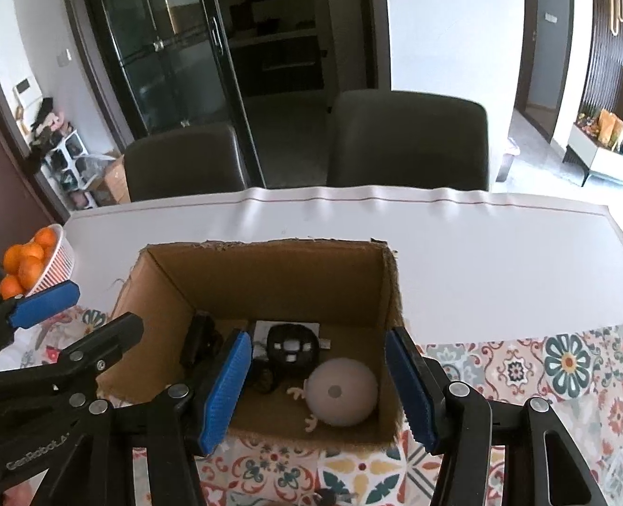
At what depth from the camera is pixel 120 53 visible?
1.05 m

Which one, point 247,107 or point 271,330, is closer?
point 271,330

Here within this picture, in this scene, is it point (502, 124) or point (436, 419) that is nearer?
point (436, 419)

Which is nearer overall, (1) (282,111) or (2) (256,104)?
(1) (282,111)

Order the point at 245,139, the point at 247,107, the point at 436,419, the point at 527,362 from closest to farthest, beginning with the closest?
the point at 436,419 < the point at 527,362 < the point at 245,139 < the point at 247,107

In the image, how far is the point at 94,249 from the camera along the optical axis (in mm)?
520

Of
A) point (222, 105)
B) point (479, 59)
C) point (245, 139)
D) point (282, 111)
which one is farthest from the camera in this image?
point (282, 111)

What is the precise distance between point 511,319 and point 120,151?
1988mm

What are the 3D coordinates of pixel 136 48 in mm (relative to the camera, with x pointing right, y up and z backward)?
(-938, 1095, -1042)

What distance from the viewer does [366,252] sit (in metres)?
0.22

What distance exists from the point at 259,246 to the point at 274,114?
2750mm

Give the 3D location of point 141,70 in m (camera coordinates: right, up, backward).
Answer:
(-0.933, 1.005, -1.149)

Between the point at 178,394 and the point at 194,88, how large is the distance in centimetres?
159.6

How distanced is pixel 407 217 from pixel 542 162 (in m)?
2.26

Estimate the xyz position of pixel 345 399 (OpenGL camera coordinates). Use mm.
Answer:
(30, -133, -240)

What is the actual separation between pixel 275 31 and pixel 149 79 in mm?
2001

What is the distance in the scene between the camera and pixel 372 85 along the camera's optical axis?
1.18m

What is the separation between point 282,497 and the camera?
0.703ft

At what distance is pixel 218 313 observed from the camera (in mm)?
336

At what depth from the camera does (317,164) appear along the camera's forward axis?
1.88m

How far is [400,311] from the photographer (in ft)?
0.58

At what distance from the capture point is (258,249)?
234mm

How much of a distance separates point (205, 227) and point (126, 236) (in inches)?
7.98
